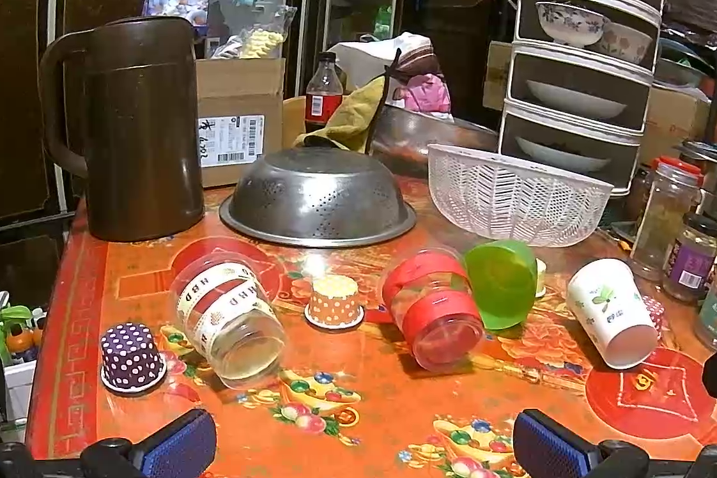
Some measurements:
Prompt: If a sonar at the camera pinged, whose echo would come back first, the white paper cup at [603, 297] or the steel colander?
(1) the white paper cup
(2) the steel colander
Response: (1)

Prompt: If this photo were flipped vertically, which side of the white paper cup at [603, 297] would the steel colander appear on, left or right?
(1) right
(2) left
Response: (2)

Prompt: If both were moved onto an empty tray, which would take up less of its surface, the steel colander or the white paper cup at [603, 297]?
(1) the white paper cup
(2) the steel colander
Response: (1)

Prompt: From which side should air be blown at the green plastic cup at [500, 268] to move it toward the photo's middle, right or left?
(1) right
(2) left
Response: (1)

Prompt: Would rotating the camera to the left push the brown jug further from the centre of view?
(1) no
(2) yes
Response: (1)

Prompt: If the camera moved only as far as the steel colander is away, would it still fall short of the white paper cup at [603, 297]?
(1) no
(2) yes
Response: (1)

